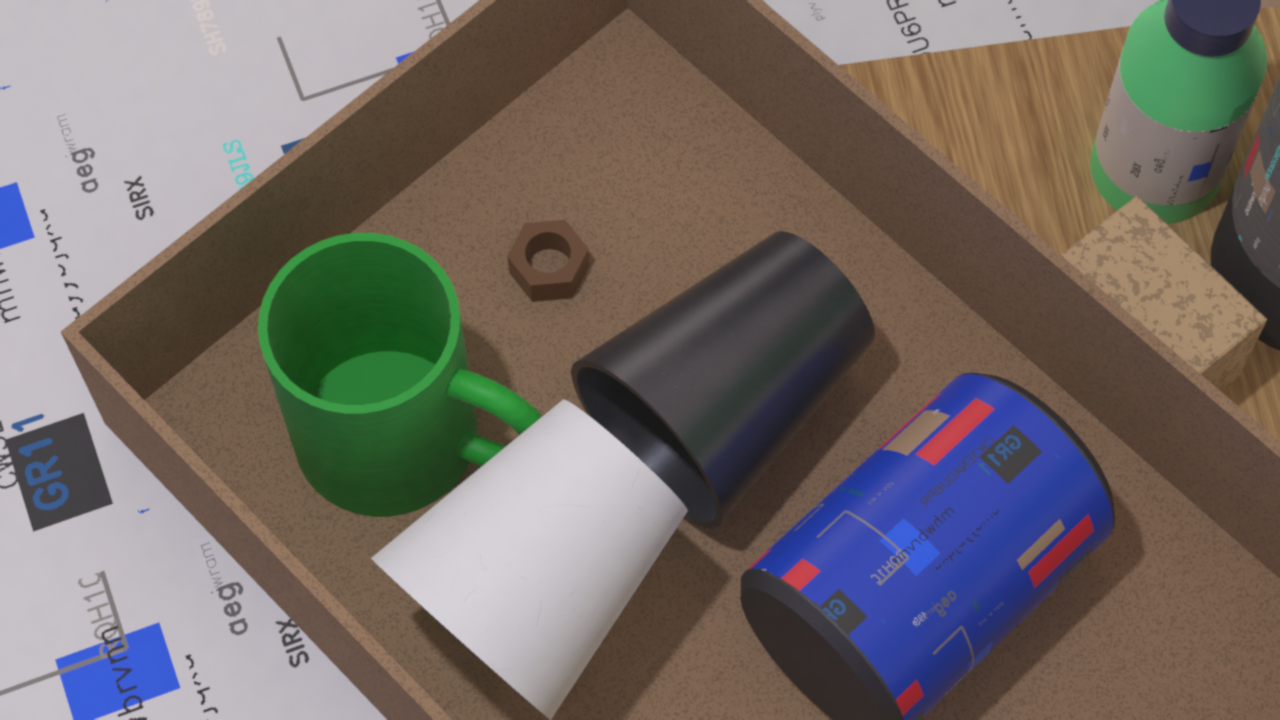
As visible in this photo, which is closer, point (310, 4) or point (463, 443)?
point (463, 443)

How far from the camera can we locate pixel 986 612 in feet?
2.665

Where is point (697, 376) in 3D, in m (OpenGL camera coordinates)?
(0.019, -0.005, -0.834)

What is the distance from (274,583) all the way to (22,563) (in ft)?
0.329

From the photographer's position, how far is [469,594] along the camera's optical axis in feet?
2.547

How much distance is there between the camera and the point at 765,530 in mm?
887

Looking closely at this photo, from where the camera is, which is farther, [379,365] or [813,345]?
[379,365]

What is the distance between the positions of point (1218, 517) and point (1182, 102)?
145 millimetres

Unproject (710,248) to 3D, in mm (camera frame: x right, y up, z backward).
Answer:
(26, 41, -935)

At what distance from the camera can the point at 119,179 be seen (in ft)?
3.125

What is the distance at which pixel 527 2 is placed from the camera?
916 millimetres

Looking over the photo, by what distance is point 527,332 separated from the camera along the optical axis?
920mm

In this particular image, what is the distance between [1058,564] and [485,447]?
199mm

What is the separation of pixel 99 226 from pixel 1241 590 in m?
0.435

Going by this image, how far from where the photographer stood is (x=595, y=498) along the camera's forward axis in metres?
0.788

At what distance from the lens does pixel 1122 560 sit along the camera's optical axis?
34.69 inches

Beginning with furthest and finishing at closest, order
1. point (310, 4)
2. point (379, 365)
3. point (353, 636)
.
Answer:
point (310, 4), point (379, 365), point (353, 636)
